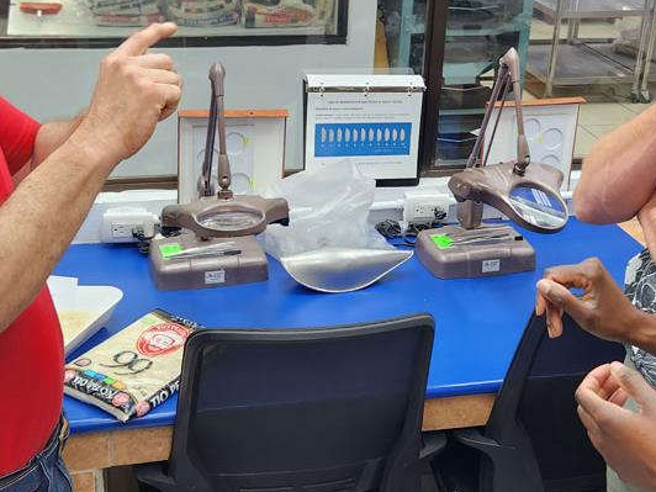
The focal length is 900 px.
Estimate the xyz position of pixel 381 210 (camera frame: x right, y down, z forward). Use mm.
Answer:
(155, -106, 2624)

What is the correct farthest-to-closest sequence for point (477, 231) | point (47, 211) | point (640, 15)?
1. point (640, 15)
2. point (477, 231)
3. point (47, 211)

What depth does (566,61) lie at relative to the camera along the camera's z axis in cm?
472

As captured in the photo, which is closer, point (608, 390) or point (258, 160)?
point (608, 390)

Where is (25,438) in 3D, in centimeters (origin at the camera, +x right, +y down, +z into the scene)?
(-42, 27, 125)

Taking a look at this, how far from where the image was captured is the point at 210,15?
2712mm

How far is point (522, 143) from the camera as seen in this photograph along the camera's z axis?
227cm

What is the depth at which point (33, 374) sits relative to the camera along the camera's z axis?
4.15ft

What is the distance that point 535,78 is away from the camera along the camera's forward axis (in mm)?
3862

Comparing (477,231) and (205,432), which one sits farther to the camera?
(477,231)

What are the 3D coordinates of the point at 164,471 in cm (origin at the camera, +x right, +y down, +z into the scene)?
(-31, 42, 171)

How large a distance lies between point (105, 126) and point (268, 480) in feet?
2.91

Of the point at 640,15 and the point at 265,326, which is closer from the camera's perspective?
the point at 265,326

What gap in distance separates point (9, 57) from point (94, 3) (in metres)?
0.30

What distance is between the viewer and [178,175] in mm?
2444

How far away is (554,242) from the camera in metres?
2.48

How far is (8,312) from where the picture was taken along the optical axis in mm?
986

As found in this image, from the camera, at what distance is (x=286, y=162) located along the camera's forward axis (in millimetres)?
2645

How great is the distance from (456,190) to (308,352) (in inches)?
36.1

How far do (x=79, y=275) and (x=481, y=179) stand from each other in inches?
40.8

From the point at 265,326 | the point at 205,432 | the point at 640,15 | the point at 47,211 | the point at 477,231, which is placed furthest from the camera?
the point at 640,15

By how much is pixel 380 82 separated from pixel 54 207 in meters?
1.65

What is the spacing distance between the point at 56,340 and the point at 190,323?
628mm
